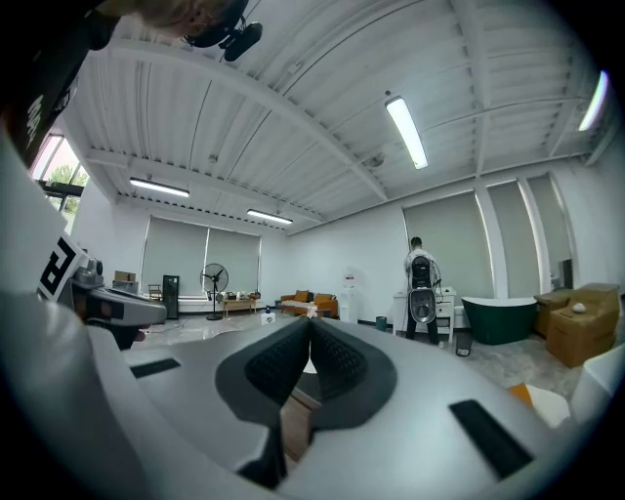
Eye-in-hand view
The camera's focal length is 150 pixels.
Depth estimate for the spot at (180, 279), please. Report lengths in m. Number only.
3.08

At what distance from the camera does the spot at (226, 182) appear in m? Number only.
2.37

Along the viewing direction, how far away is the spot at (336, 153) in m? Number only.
1.70

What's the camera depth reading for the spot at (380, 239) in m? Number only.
3.05

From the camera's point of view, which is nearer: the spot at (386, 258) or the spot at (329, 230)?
spot at (386, 258)

